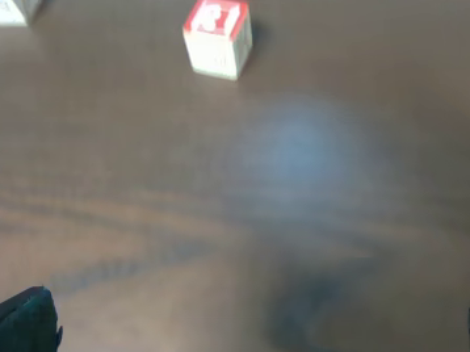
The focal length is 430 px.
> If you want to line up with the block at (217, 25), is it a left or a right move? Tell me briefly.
Left, I think.
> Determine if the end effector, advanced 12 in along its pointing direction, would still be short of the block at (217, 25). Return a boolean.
False
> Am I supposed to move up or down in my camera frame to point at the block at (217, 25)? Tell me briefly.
Should be up.
